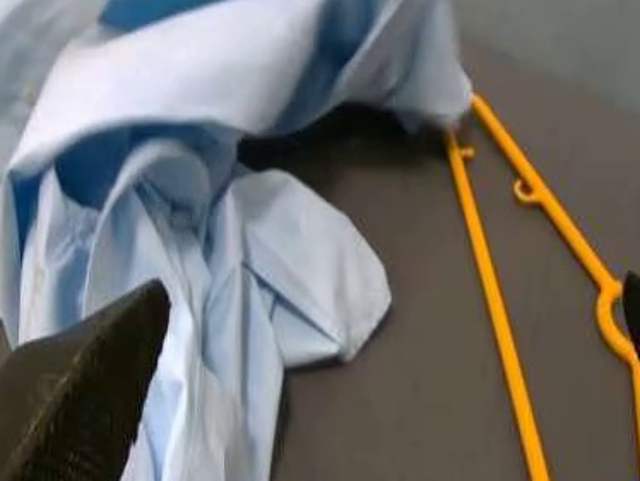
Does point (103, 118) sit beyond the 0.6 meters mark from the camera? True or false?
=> false
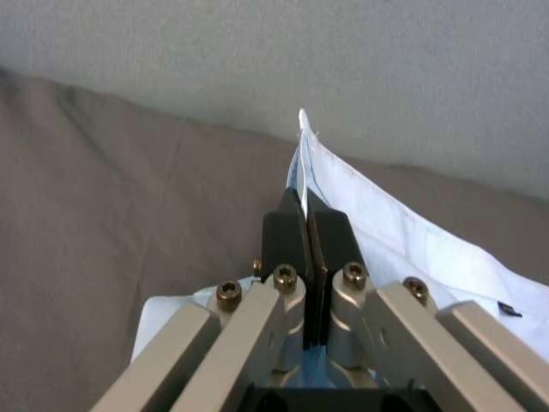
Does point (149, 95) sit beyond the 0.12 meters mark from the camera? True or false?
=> true
